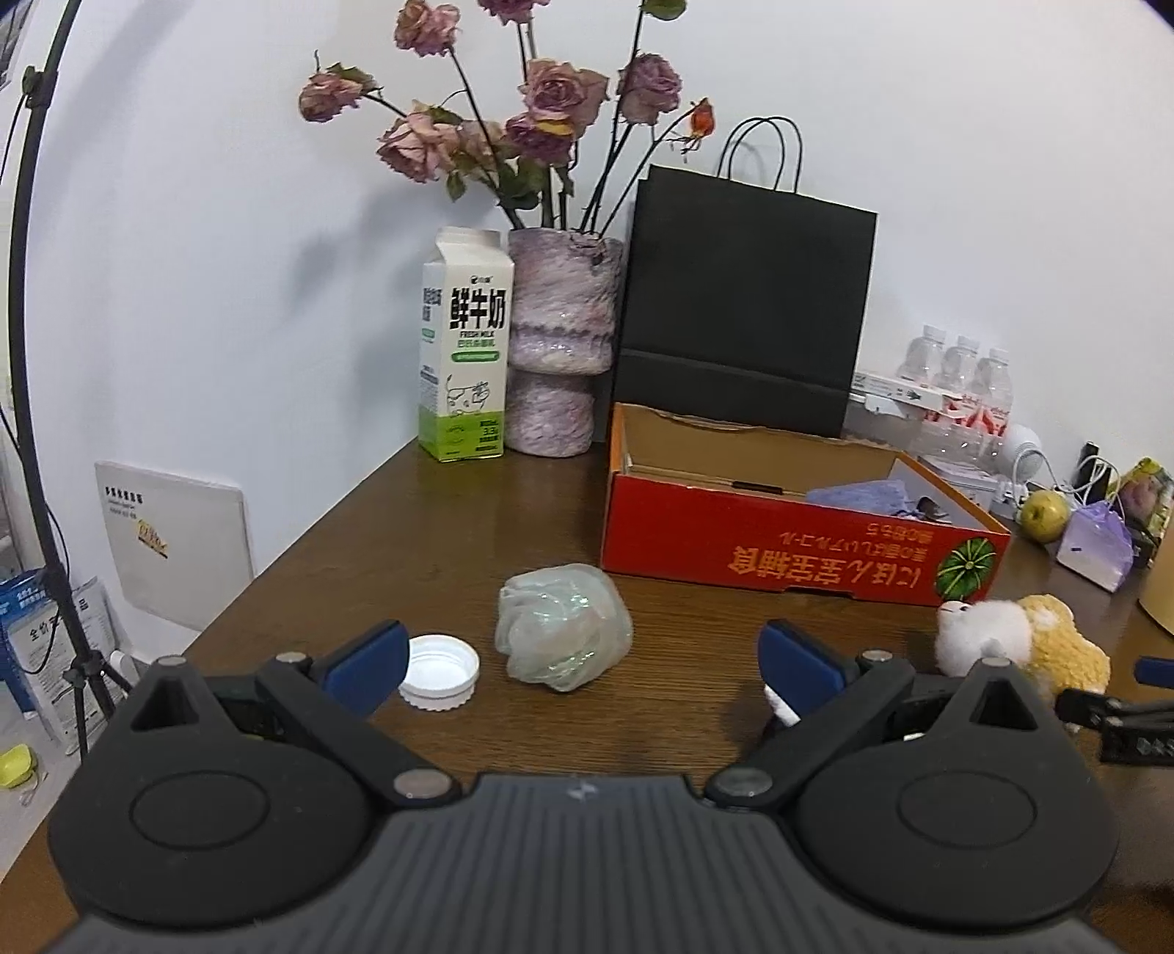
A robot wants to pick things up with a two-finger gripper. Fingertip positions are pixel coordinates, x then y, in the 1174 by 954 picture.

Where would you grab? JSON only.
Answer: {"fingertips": [[485, 662], [643, 628]]}

